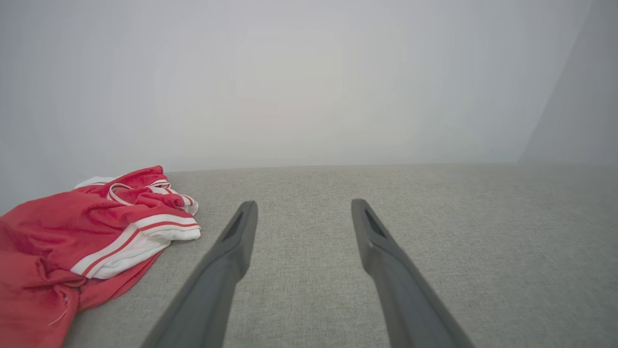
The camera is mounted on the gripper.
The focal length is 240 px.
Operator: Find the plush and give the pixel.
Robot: No plush in view, so I can't say.
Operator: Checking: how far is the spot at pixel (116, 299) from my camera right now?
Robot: 21.4 cm or so.
